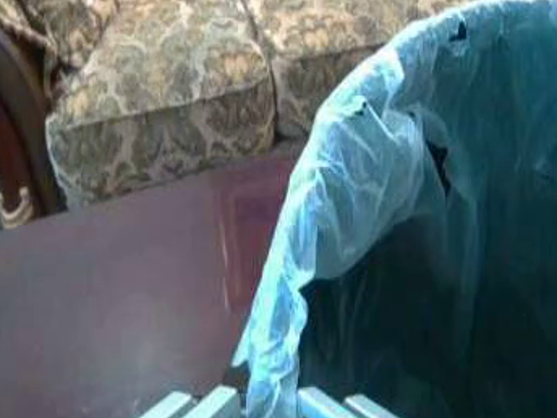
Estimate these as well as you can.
Estimate how far from the lens the trash bin seen at (533,279) is.
[A] 16 cm
[B] 52 cm
[C] 9 cm
[D] 29 cm
[D]
Which one is less deep in the scene, point (400,188) or point (188,75)?
[A] point (188,75)
[B] point (400,188)
[B]
From point (78,55), how far is the trash bin seen at (533,279)?
[A] 71 cm
[B] 113 cm
[B]
Checking: how far is point (78,55) from my camera right now?
[A] 257 cm
[B] 55 cm
[C] 119 cm
[C]
For this image, determine the depth of point (51,157).
[A] 115 cm
[B] 236 cm
[A]
